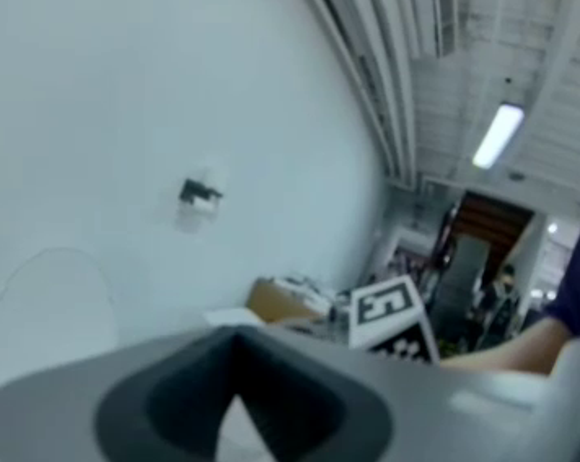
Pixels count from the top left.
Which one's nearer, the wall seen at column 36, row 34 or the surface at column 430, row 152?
It's the wall seen at column 36, row 34.

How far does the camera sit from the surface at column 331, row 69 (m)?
It's 1.667m away.

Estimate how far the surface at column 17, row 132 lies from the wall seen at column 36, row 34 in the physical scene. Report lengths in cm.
It's about 29.7cm.

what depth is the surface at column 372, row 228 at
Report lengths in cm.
429.2cm or so.

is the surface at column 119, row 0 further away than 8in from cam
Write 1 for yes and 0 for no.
1

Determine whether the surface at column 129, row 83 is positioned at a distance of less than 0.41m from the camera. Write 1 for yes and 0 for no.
0

